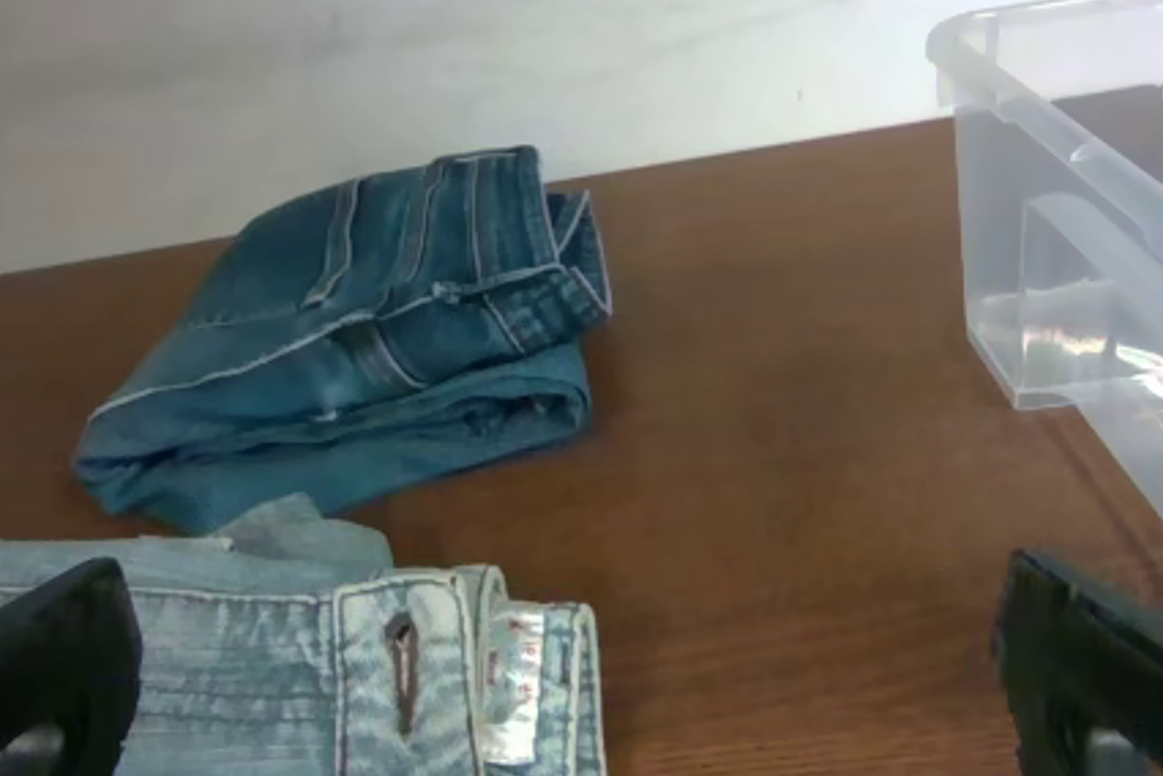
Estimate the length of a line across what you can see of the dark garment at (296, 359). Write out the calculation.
True size ≈ 23.3 cm
Edges: (88, 423), (603, 266)
Size in pixels = √((603 − 88)² + (423 − 266)²) = 538 px
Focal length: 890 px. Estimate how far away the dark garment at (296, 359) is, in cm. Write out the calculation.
Distance from the camera = focal length × true size ÷ size in pixels = 890 × 23.3 ÷ 538 = 38.5 cm
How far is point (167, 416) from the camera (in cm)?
36.8
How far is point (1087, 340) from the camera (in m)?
0.309
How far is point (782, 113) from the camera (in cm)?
61.8
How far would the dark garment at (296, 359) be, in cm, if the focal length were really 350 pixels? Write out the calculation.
Distance from the camera = focal length × true size ÷ size in pixels = 350 × 23.3 ÷ 538 = 15.2 cm
